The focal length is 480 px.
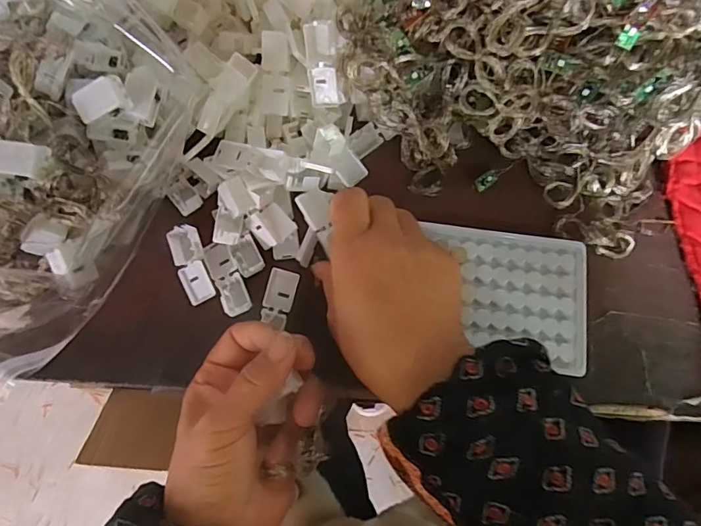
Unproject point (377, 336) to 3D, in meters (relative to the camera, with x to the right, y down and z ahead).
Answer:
(0.014, 0.038, 0.253)

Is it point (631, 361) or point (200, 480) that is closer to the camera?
point (200, 480)

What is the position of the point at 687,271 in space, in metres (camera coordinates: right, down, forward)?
(0.243, 0.006, 0.349)

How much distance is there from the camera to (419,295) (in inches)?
10.03

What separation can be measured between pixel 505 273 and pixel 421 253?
103 millimetres

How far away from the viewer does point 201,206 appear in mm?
352

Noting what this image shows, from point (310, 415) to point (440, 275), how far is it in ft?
0.346

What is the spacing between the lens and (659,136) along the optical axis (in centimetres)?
31.2

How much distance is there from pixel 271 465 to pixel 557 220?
0.850 ft

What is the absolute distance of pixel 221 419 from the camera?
0.816ft

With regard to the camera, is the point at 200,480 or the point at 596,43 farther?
the point at 596,43

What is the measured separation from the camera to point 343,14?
12.39 inches

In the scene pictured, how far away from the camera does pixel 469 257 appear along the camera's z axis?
0.342 meters

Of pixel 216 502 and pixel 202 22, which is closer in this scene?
pixel 216 502

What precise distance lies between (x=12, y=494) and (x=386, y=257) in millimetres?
1078

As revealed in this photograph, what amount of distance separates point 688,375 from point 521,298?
0.125 m

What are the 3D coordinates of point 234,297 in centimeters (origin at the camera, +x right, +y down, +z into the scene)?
(-8.2, 2.4, 34.0)

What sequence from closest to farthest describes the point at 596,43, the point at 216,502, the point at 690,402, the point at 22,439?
the point at 216,502 < the point at 596,43 < the point at 690,402 < the point at 22,439

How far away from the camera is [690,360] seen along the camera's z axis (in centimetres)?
33.6

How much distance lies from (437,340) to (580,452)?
0.272 ft

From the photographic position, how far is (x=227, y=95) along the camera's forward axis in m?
0.315

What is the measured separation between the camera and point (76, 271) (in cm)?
28.6

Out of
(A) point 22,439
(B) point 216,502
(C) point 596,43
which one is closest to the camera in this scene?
(B) point 216,502
